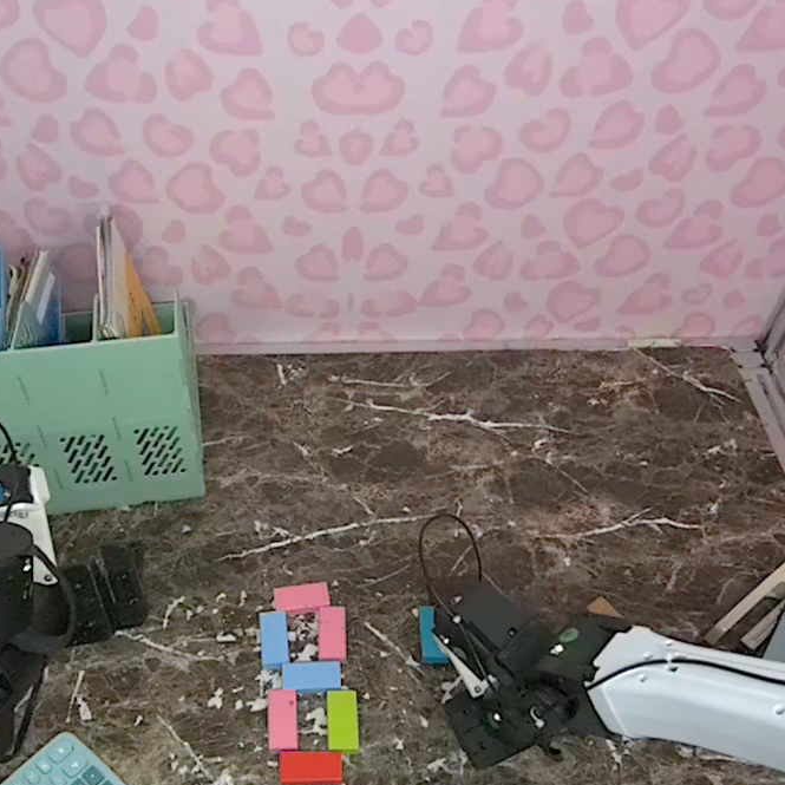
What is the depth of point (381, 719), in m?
0.90
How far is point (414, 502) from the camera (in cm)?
107.4
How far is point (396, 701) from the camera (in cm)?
91.4
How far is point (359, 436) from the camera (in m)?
1.14
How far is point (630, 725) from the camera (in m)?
0.60
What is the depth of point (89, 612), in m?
0.66
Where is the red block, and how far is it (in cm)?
(303, 767), 86.7 cm
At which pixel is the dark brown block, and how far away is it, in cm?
(466, 590), 72.4 cm
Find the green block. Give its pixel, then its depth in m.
(342, 708), 0.903 m
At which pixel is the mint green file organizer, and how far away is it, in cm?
(112, 419), 95.4 cm
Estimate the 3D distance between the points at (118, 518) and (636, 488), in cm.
63.7
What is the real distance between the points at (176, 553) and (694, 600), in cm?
58.9
